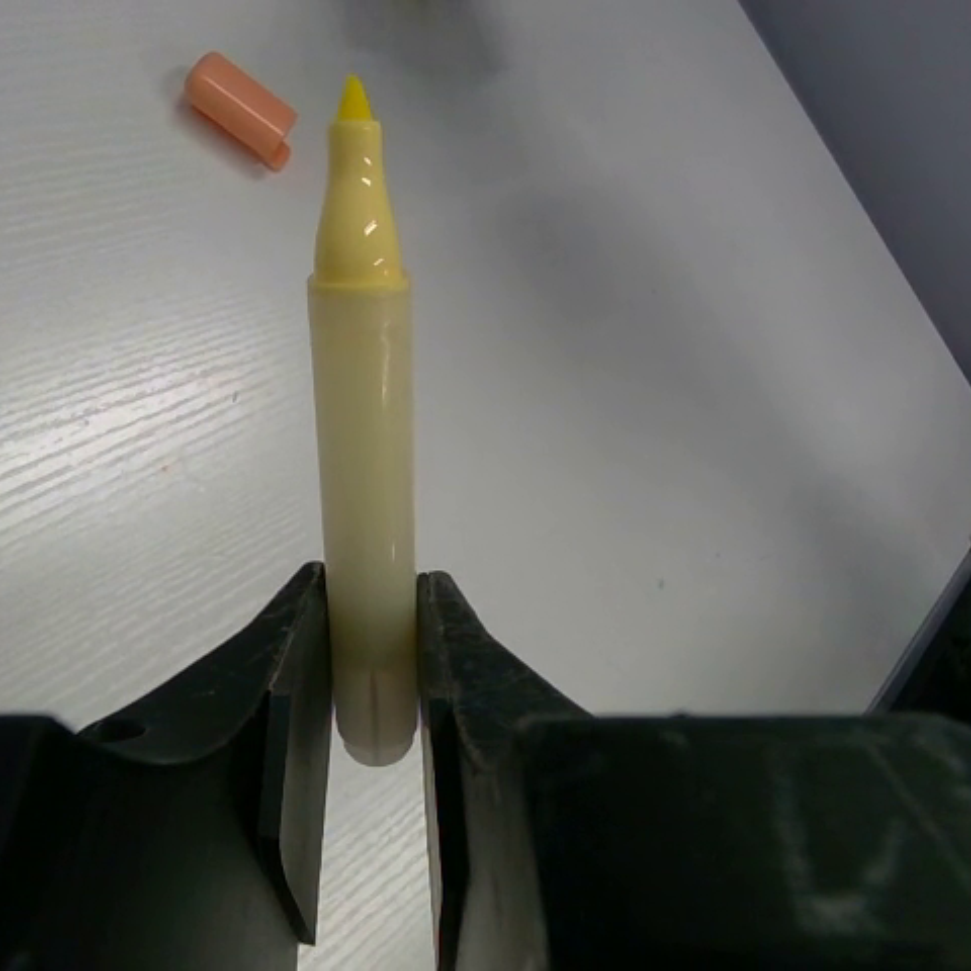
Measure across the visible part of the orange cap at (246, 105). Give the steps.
Real size ≈ 2.2 cm
Edges: (227, 130), (262, 85)
Apparent size = √((262 - 227)² + (130 - 85)²) = 57 px
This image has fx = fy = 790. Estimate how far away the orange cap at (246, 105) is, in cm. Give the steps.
Distance = focal length · real size / apparent size = 790 · 2.2 / 57 = 30.5 cm
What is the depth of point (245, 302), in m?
0.284
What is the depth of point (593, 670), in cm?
31.3
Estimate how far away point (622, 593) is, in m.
0.333
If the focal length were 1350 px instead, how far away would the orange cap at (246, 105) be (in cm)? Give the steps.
Distance = focal length · real size / apparent size = 1350 · 2.2 / 57 = 52.1 cm
